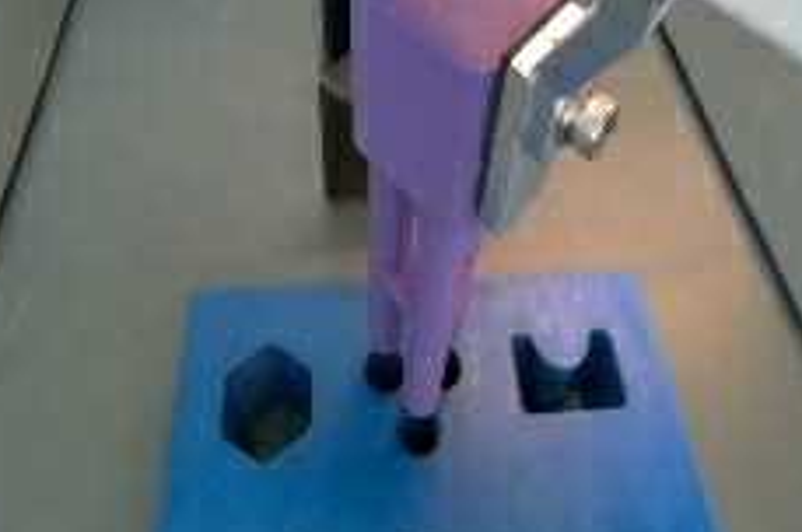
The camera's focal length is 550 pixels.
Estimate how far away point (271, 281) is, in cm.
33.6
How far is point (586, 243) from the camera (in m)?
0.36
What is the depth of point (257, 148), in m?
0.39
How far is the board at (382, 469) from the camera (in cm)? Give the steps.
Actual size ≈ 22.8 cm
Opposite edges: (166, 469), (695, 469)
Size in pixels = 695 - 166 = 529 px
Distance = focal length · actual size / size in pixels = 550 · 22.8 / 529 = 23.7 cm
